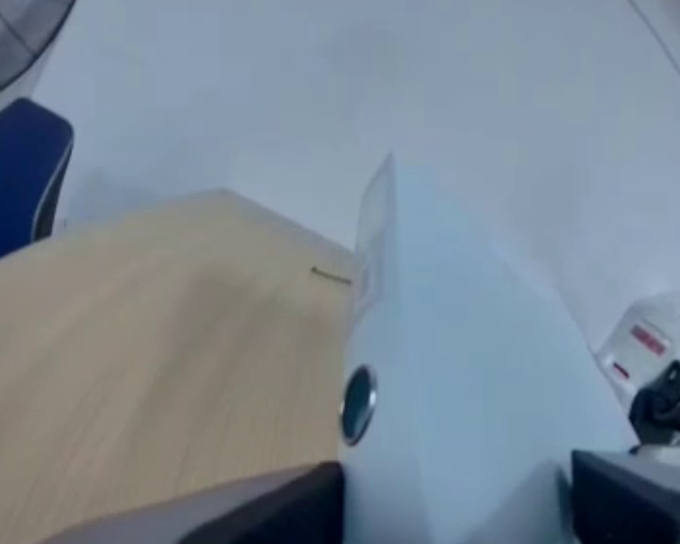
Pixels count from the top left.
Q: Please tell me the depth of pixel <667, 122> as seen from the camera. Answer in m. Tell me briefly.
A: Measured from the camera, pixel <667, 122> is 0.662 m away.
Q: Please tell me the depth of pixel <636, 225> as seen from the camera. Answer in m. Tell me briefly.
A: Measured from the camera, pixel <636, 225> is 0.807 m away.
Q: Please tell me the depth of pixel <196, 217> as seen from the camera. Answer in m. Tell me briefly.
A: Measured from the camera, pixel <196, 217> is 0.606 m away.
Q: Please tell me the depth of pixel <568, 291> as seen from the camera. Answer in m. Tell me briefly.
A: Measured from the camera, pixel <568, 291> is 0.917 m away.
